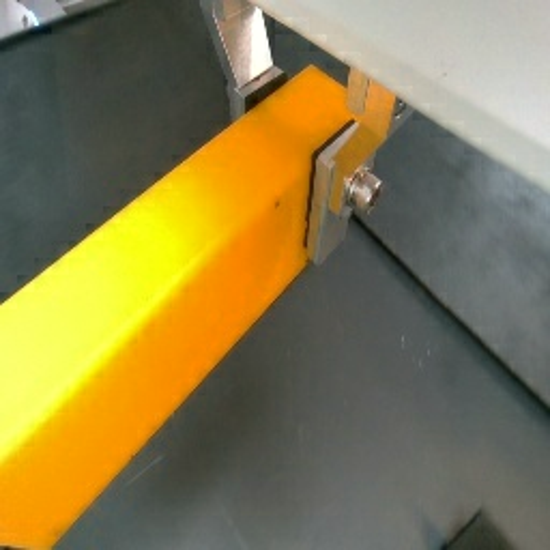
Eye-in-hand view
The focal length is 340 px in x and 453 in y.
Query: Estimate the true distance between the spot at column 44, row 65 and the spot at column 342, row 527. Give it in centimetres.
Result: Around 31.7 cm.
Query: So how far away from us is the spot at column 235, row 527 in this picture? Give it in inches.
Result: Around 9.7 in.
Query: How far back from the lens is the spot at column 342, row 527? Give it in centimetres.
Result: Around 25.1 cm.
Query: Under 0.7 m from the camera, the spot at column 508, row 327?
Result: Yep.
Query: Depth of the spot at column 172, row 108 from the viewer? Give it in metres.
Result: Around 0.259 m.
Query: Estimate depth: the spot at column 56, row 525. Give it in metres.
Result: Around 0.106 m.
